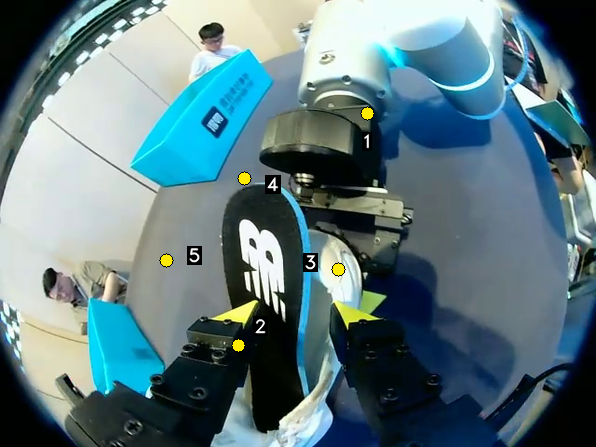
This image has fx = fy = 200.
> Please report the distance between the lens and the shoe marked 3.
11 centimeters
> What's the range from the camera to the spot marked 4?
33 centimeters
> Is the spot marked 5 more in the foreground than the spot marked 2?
no
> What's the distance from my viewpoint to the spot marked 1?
12 centimeters
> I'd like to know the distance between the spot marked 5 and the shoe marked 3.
40 centimeters
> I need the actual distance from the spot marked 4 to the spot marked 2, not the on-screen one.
30 centimeters
